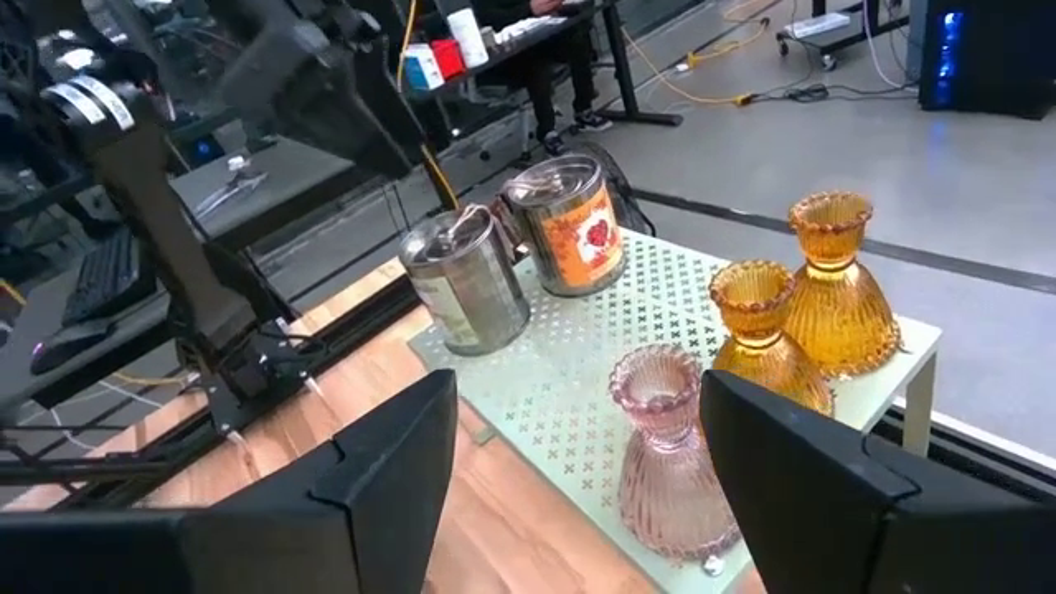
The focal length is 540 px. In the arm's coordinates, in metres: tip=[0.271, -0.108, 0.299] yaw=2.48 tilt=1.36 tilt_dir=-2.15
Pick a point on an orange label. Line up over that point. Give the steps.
Orange label: at (581, 231)
Spot straight below the gripper: below the image
Offset right in the image ≈ -0.019 m
Offset up in the image ≈ 0.285 m
Image right, in the arm's axes = (cos(yaw), sin(yaw)) = (cos(2.48), sin(2.48)) = (-0.789, 0.614)
Image up, in the arm's axes = (-sin(yaw), cos(yaw)) = (-0.614, -0.789)
Move = offset right * image right + offset up * image up = -0.019 * (-0.789, 0.614) + 0.285 * (-0.614, -0.789) = (-0.160, -0.237) m
Goal = tip + move = (0.271, -0.108) + (-0.160, -0.237) = (0.111, -0.345) m
Distance to move = sqrt((-0.160)^2 + (-0.237)^2) = 0.286 m
Lined up before the move (within 0.02 m)? 0.286 >= 0.02, so no
